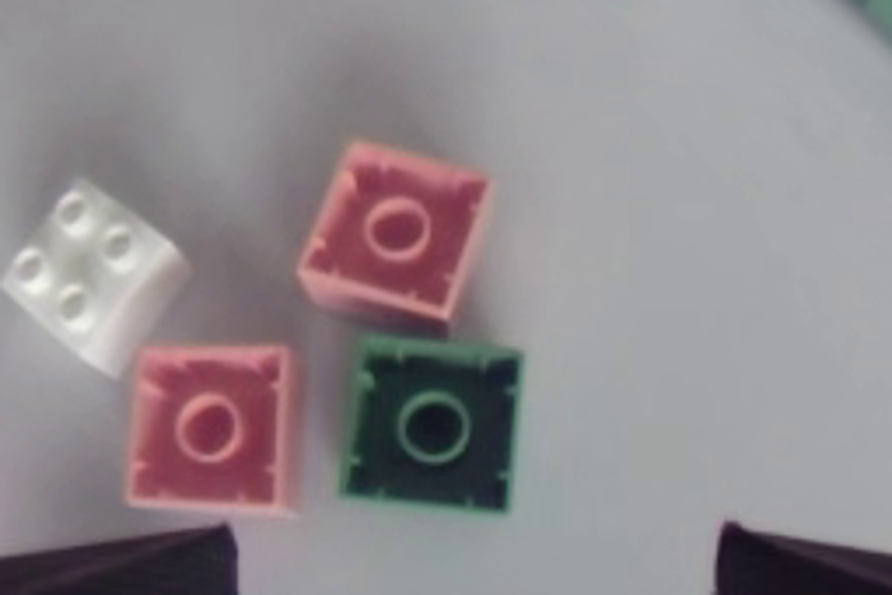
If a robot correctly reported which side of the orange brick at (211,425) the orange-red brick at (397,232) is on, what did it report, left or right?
right
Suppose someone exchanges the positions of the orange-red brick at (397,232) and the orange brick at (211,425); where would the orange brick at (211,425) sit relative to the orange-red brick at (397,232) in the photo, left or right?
right
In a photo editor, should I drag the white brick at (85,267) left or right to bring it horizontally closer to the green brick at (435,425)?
right
